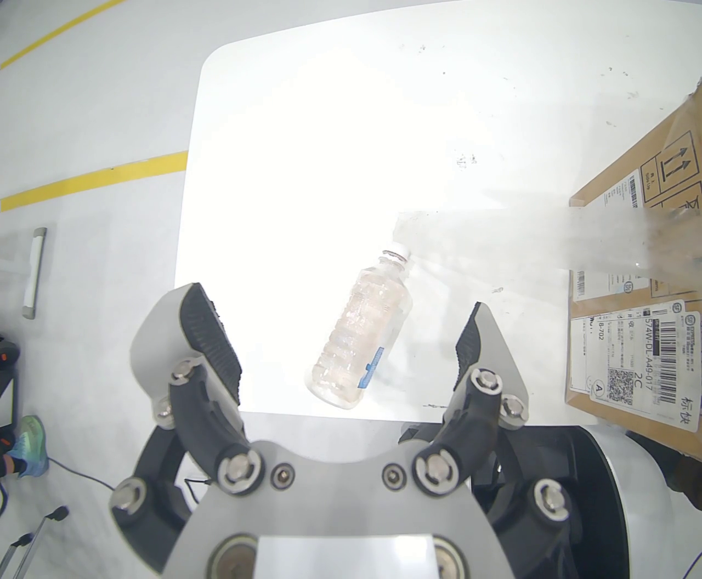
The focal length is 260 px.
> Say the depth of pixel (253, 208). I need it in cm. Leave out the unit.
36.9
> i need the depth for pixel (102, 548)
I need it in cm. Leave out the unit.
99.2
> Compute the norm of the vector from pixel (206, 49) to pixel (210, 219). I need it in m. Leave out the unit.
1.525
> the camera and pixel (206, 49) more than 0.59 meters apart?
Yes
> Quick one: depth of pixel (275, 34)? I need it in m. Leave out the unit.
0.409
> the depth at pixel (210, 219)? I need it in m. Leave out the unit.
0.380
